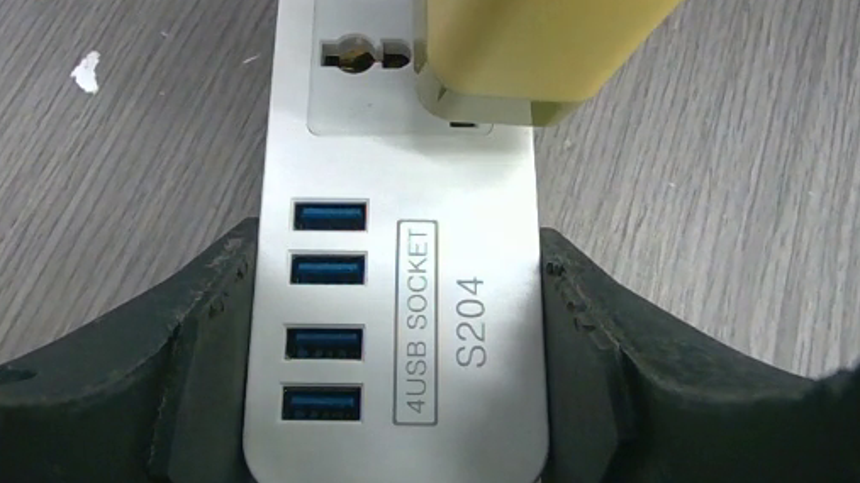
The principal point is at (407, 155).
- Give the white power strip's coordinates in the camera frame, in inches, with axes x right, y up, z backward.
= (-0.1, -1.6, -4.5)
